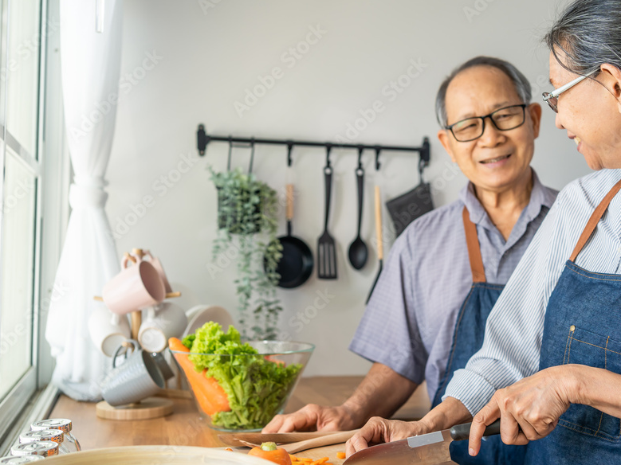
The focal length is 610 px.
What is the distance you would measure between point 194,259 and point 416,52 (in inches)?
42.8

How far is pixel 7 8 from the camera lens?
1166 millimetres

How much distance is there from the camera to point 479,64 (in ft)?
4.38

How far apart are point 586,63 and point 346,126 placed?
1329mm

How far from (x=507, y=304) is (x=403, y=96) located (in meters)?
1.30

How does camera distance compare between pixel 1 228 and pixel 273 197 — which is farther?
pixel 273 197

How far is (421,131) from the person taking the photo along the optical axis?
7.19 ft

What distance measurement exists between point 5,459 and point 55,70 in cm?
139

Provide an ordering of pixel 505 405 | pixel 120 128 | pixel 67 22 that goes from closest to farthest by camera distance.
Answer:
pixel 505 405 < pixel 67 22 < pixel 120 128

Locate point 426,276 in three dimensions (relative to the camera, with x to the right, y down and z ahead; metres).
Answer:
(0.26, 0.10, 1.36)

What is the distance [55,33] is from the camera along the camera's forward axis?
1696 mm

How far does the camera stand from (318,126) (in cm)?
211

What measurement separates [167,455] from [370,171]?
1712 millimetres

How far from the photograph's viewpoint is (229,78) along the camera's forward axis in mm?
2033

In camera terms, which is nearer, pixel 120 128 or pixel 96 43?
pixel 96 43

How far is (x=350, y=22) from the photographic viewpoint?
7.05 feet

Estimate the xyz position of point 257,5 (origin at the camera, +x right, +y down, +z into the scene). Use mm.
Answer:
(-178, -768, 2067)

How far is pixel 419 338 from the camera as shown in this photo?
53.6 inches

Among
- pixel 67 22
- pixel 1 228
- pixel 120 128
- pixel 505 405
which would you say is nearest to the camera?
pixel 505 405

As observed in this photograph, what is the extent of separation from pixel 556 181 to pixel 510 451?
1.43m

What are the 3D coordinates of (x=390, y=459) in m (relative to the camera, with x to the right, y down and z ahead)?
(0.10, 0.29, 0.78)

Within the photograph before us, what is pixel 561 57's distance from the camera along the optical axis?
2.89 ft

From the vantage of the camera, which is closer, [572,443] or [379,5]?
[572,443]
